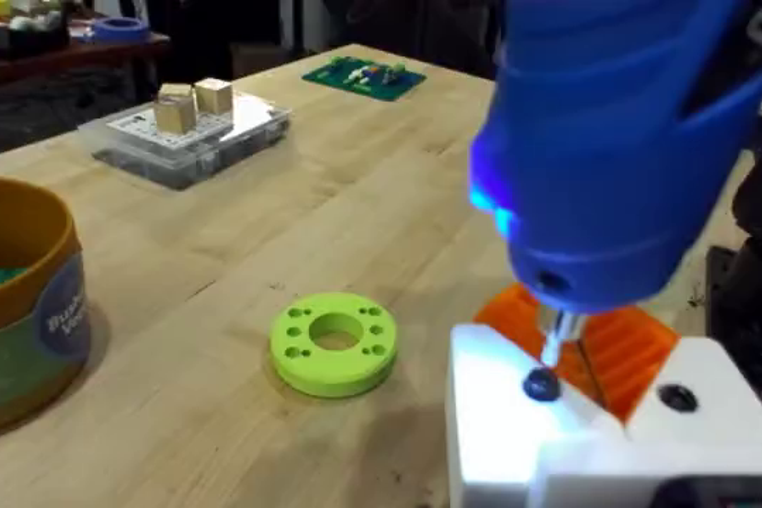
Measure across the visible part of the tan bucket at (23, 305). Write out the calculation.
True size ≈ 13.5 cm
Edges: (36, 186), (36, 411)
Apparent size = 411 - 186 = 225 px
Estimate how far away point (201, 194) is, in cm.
51.5
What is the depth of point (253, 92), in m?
0.754
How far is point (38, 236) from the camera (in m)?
0.333
